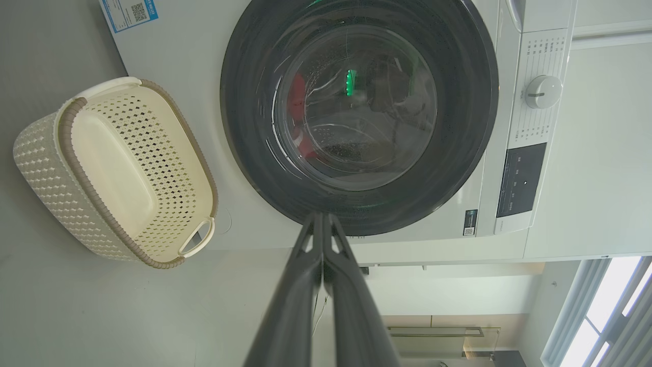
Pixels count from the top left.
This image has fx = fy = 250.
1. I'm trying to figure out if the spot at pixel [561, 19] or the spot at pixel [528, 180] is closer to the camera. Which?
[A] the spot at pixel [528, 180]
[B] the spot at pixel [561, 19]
B
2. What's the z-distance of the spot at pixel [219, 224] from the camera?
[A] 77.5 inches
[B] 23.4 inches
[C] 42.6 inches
B
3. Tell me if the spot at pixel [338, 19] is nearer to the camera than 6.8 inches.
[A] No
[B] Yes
A
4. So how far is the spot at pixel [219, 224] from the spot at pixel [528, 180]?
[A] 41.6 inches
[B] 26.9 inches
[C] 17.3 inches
B
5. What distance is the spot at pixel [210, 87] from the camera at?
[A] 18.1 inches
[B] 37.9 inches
A
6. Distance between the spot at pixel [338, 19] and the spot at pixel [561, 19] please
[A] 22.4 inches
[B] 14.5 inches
B
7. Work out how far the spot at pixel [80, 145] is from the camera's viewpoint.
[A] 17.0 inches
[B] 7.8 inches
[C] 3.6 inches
A
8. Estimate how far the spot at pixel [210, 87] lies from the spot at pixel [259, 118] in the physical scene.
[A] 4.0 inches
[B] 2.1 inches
A
